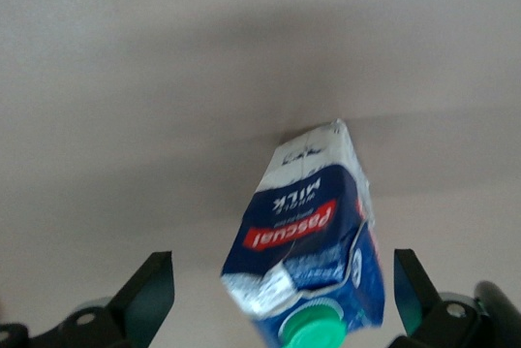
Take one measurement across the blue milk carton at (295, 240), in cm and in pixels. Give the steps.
Physical size: about 8.2 cm
Opposite edges: (230, 250), (372, 230)
Size in pixels = sqrt((372 - 230)^2 + (250 - 230)^2) = 143 px
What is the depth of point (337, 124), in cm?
35.3
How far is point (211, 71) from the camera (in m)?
0.352
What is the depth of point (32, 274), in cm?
45.4
